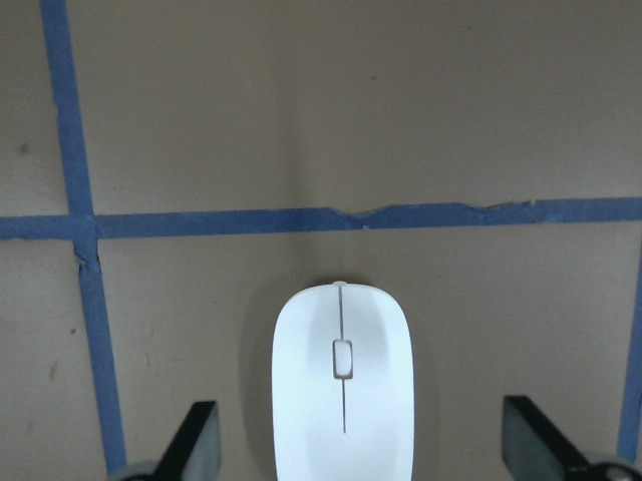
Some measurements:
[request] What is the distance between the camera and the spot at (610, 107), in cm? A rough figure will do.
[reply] 19 centimetres
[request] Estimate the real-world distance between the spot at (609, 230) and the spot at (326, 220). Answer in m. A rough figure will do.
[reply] 0.12 metres
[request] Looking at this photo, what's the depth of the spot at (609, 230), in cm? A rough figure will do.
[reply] 20 centimetres
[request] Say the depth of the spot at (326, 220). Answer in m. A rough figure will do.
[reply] 0.19 metres
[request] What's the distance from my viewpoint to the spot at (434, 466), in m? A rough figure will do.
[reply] 0.22 metres
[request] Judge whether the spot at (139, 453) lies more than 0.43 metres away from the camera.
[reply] no
